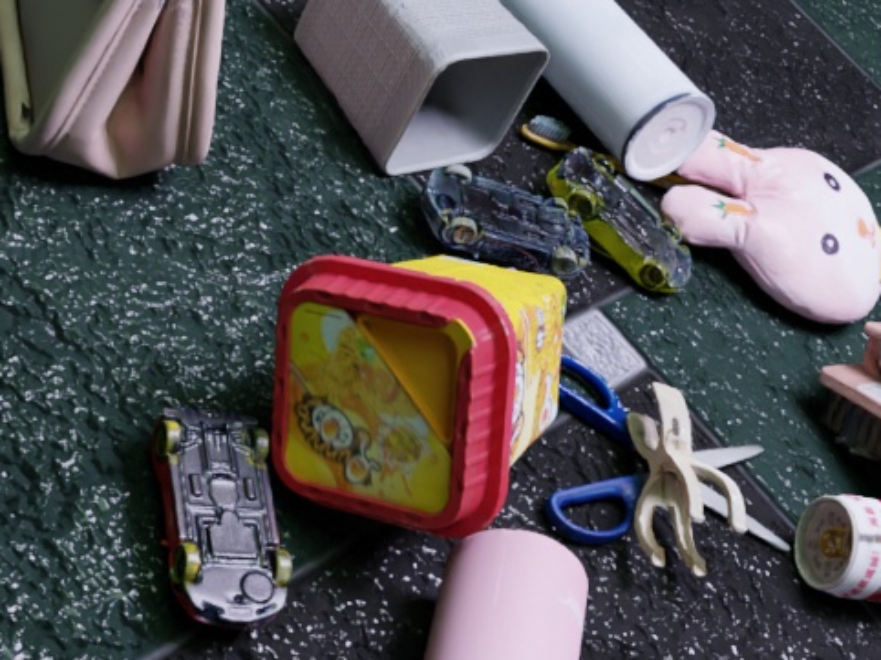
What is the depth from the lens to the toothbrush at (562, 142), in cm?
106.2
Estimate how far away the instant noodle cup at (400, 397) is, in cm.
76.8
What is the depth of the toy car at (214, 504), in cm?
71.0
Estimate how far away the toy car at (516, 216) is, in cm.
93.7
